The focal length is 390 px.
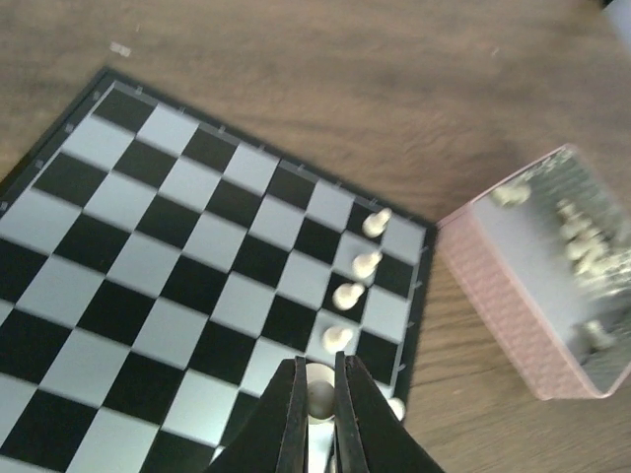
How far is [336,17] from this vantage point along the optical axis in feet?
1.33

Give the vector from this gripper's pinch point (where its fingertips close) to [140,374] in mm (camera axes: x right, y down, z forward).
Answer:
(-98, 39, 115)

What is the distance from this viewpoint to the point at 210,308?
0.23 m

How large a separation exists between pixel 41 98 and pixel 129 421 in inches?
8.86

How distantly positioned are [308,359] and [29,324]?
15.5cm

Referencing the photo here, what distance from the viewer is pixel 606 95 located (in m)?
0.54

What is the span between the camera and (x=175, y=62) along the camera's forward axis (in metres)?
0.32

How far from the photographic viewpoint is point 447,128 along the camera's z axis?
395mm

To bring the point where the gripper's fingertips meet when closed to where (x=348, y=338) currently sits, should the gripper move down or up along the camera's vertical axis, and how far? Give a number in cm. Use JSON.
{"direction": "down", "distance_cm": 3.0}

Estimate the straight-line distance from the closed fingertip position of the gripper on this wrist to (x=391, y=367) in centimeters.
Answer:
18.0

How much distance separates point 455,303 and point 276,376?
0.883 ft

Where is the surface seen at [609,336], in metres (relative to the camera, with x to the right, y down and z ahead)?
(0.264, 0.088, 0.347)

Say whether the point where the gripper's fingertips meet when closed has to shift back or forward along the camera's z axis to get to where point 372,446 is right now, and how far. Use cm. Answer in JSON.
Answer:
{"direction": "back", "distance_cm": 4.0}

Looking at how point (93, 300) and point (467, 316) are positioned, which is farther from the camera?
point (467, 316)

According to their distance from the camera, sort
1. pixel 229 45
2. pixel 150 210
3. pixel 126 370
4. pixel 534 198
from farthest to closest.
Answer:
pixel 534 198, pixel 229 45, pixel 150 210, pixel 126 370

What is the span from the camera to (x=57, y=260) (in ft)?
0.71

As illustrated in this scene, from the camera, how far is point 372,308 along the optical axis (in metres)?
0.27

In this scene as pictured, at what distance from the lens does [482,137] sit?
0.41 m

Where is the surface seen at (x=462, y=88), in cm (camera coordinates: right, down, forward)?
(16.1, -17.0, 43.1)

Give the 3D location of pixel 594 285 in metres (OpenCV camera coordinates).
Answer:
(0.271, 0.045, 0.376)

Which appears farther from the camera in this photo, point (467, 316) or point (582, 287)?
point (582, 287)

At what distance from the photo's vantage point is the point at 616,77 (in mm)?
564

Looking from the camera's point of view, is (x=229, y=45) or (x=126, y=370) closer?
(x=126, y=370)

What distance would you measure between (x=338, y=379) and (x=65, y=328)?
7.48 inches

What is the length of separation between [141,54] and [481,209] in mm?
324

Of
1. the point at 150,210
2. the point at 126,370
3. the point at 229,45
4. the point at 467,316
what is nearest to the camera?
the point at 126,370

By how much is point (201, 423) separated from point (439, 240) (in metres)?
0.23
